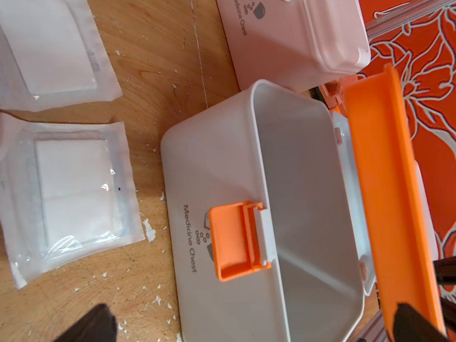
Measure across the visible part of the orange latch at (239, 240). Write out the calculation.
True span ~ 3.2 cm
Edges: (212, 245), (258, 238)
Span in the image = sqrt((258 - 212)**2 + (245 - 238)**2) = 47 px
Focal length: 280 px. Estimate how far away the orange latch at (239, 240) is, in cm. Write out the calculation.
Distance from the camera = focal length * true span / span in the image = 280 * 3.2 / 47 = 19.1 cm
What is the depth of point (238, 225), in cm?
18.9
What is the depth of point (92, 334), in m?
0.083
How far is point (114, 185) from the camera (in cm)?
22.9
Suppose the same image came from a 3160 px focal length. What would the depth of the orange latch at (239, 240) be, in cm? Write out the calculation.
Distance from the camera = focal length * true span / span in the image = 3160 * 3.2 / 47 = 215.1 cm
